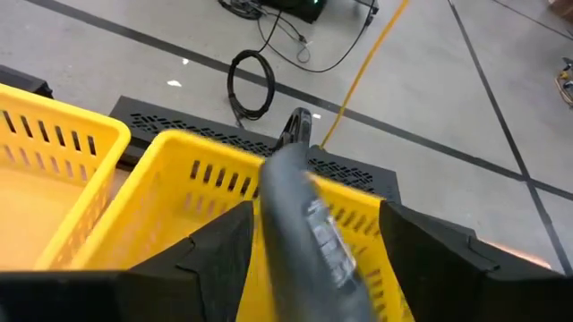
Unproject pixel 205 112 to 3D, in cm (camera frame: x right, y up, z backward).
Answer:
(-36.8, 22.6, -129.3)

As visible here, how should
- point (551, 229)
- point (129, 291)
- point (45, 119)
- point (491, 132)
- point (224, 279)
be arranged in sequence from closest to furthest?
1. point (129, 291)
2. point (224, 279)
3. point (45, 119)
4. point (551, 229)
5. point (491, 132)

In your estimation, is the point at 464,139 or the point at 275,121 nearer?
the point at 275,121

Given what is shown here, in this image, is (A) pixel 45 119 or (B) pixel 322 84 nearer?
(A) pixel 45 119

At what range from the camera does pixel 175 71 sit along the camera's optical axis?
1366 mm

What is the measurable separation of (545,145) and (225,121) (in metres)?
2.417

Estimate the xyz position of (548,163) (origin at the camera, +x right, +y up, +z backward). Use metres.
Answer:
(1.864, -0.004, -2.048)

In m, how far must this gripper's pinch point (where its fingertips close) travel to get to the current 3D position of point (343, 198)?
0.049

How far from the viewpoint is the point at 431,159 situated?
164.8 centimetres

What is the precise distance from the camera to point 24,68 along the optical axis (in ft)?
3.672

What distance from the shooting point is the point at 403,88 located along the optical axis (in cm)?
194.4

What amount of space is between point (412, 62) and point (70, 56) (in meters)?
2.141

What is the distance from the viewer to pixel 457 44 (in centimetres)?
268.0

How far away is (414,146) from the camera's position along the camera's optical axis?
1.663 meters

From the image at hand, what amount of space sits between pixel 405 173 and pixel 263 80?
2.904 feet

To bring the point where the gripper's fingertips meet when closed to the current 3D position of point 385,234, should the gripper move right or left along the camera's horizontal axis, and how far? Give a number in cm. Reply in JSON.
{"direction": "right", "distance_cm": 2.3}

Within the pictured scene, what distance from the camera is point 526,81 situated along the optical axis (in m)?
2.722

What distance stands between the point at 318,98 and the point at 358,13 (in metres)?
1.213

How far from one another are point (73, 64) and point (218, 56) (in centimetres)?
63.6

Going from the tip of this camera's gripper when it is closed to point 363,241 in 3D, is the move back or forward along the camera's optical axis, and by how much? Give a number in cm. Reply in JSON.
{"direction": "forward", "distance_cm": 5.7}

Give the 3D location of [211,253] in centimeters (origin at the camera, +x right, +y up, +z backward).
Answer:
(-1.7, -2.1, -6.5)

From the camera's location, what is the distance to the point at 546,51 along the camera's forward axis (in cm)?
340.4

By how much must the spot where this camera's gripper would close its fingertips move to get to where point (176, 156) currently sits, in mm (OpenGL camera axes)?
(-63, 21, -28)

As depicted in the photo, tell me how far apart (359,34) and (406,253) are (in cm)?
235.1

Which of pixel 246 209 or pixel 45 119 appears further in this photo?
pixel 45 119

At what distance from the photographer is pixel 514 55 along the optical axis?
299.7cm

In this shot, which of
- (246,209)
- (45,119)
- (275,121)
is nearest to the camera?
(246,209)
